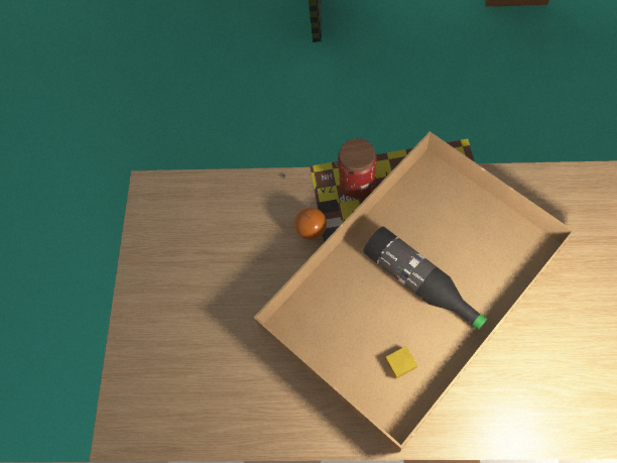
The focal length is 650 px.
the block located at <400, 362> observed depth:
4.5 ft.
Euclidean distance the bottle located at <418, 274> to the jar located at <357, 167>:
0.9 ft.
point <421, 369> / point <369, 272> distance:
0.8 ft.
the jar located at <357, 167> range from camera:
4.7 ft.
